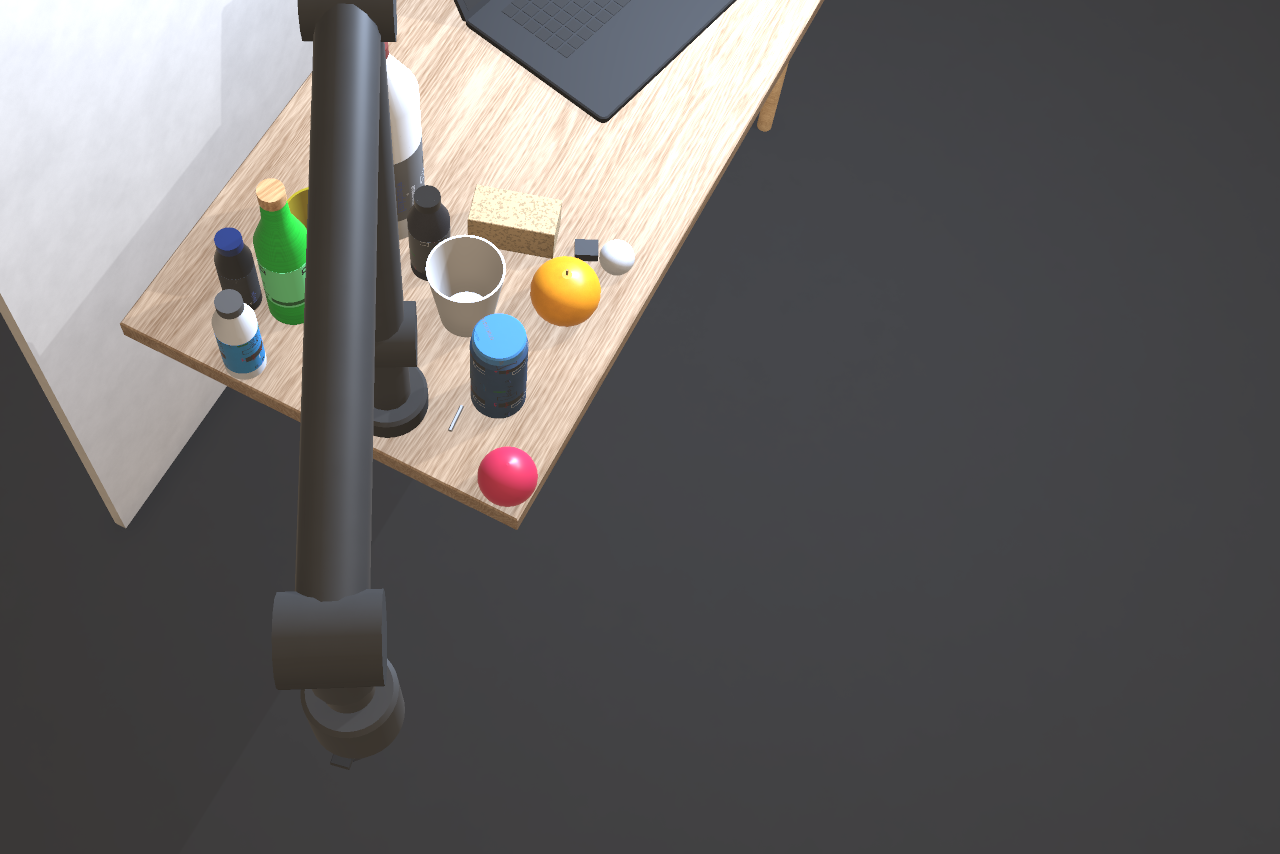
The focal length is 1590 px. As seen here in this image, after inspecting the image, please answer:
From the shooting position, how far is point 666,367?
109.59 inches

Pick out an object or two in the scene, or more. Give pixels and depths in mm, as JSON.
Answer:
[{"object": "block", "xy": [586, 249], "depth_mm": 1911}]

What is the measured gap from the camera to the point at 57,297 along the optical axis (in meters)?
2.032

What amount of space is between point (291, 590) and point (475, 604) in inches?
11.60

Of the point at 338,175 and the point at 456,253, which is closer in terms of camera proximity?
the point at 338,175

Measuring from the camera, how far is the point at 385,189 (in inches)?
57.41

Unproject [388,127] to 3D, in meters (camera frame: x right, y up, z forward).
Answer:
(-0.223, 0.265, 1.407)

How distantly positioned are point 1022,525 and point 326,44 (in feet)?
5.825

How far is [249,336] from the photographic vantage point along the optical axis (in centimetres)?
173.6

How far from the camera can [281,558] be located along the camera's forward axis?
2.568 m

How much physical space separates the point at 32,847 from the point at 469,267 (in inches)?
46.20

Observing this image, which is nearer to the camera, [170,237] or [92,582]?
[170,237]

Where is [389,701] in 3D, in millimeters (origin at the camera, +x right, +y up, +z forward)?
(-194, -212, 1227)

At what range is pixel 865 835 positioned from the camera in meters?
2.455

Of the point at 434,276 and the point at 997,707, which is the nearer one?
the point at 434,276

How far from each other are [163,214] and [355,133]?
1.067 meters

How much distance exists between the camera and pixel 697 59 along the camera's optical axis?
81.46 inches

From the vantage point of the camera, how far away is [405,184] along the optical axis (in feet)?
5.958
